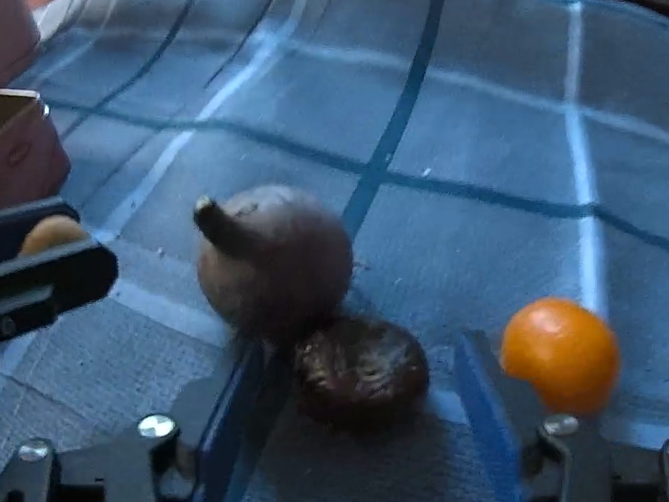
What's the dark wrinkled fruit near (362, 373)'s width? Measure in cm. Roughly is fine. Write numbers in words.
four centimetres
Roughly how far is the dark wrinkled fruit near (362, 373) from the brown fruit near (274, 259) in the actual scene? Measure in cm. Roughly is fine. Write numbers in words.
four centimetres
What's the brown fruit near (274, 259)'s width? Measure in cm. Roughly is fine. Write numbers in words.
five centimetres
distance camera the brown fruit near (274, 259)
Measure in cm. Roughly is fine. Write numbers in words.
twelve centimetres
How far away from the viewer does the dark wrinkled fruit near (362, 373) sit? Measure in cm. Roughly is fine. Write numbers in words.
eleven centimetres
